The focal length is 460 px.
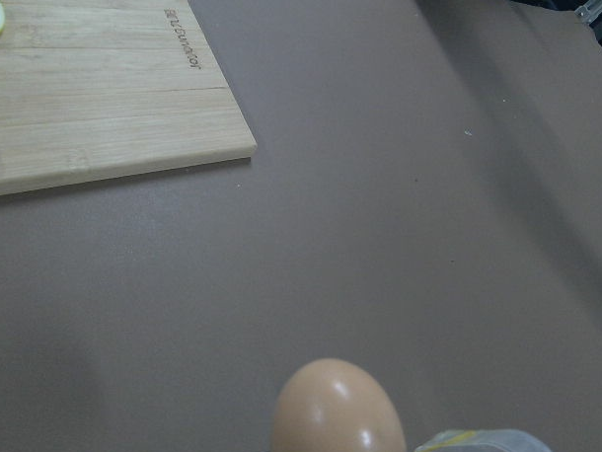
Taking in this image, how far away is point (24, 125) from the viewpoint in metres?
0.309

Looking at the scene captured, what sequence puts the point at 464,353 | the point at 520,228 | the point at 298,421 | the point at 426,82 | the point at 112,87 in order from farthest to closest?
the point at 426,82 > the point at 520,228 > the point at 464,353 > the point at 112,87 > the point at 298,421

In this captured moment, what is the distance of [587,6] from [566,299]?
33.56 inches

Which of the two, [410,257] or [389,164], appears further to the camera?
[389,164]

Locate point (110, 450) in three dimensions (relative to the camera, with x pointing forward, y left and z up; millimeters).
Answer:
(260, 108, -128)

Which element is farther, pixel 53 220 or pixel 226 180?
pixel 226 180

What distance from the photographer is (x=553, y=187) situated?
0.625 meters

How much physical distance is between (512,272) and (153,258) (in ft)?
1.241

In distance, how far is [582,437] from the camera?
42.9cm

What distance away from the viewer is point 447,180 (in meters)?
0.523

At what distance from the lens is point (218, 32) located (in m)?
0.467

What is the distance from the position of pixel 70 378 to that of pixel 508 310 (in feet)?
1.312

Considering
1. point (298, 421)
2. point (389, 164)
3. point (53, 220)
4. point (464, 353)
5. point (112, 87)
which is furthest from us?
point (389, 164)

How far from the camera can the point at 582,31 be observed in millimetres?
1009

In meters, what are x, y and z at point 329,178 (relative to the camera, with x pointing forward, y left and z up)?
(0.440, -0.027, 0.046)

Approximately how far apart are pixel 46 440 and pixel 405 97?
495mm

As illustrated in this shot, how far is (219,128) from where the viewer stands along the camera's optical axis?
0.385 meters

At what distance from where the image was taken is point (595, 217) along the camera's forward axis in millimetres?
639

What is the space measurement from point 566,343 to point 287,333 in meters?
0.328

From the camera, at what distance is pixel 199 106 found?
1.267ft

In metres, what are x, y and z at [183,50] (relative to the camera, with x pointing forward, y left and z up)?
(0.408, 0.104, 0.154)

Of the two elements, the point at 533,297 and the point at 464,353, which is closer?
the point at 464,353

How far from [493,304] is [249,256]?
262 millimetres
